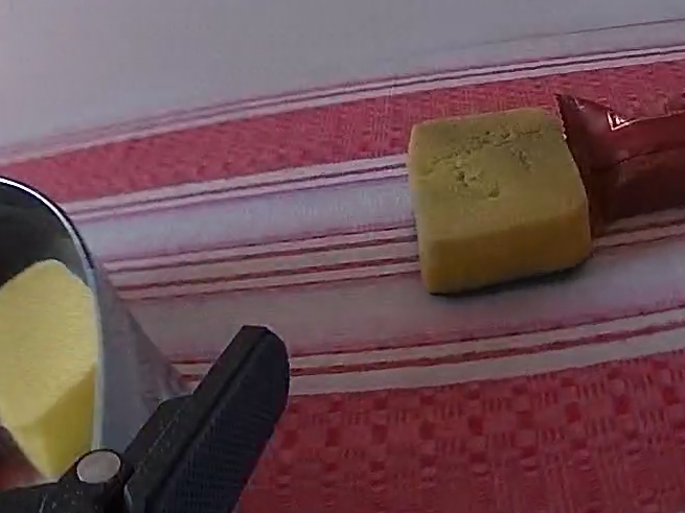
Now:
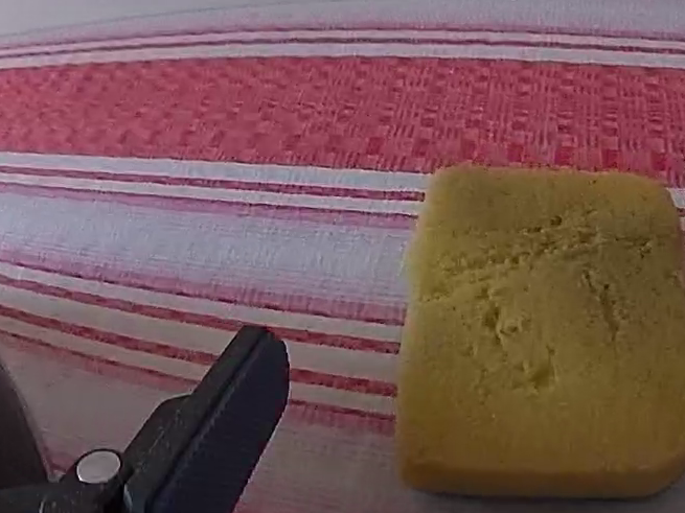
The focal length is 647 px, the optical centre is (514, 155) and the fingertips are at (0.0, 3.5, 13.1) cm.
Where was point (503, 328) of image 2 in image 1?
[468, 179]
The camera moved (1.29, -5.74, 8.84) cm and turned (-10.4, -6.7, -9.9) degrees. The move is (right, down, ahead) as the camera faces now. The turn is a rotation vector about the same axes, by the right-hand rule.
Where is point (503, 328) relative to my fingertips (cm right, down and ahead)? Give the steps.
Match in image 1: (468, 179)
Lens distortion: small
Corrected for the turn = (468, 179) rotated by (10.4, 6.7, 9.9) degrees = (550, 60)
Parallax in y = 60 − 328 = -268 px
Pixels from centre = 60 − 155 = -95 px
Depth = (focal length × move down − pixels from centre × move ahead) / parallax = (647 × (-5.74) − (-95) × 8.84) / (-268) = (-3713.78 − (-839.8)) / (-268) = -2873.98 / (-268) = 10.7 cm
Right of the camera = (x − centre x) × depth / focal length = (503 − 514) × 10.7 / 647 = -0.2 cm
Down from the camera = (y − centre y) × depth / focal length = (328 − 155) × 10.7 / 647 = 2.9 cm
From the fingertips = (right, down, depth) − fingertips = (-0.2, 2.9, 10.7) − (0.0, 3.5, 13.1) = (-0.2, -0.6, -2.4) cm
Is that point where the fingertips would close? maybe
